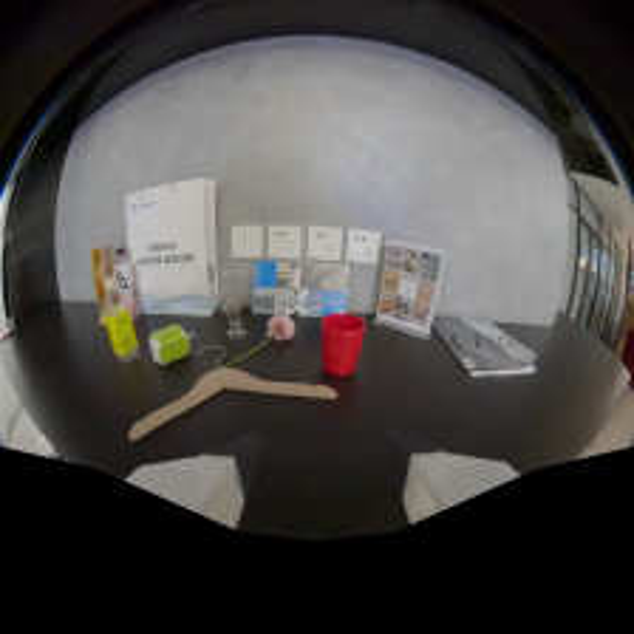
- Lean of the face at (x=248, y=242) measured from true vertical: 1 degree
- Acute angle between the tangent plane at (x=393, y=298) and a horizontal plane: 86 degrees
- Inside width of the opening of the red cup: 6.0 centimetres
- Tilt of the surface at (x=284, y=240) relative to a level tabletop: 89 degrees
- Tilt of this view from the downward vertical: 67 degrees
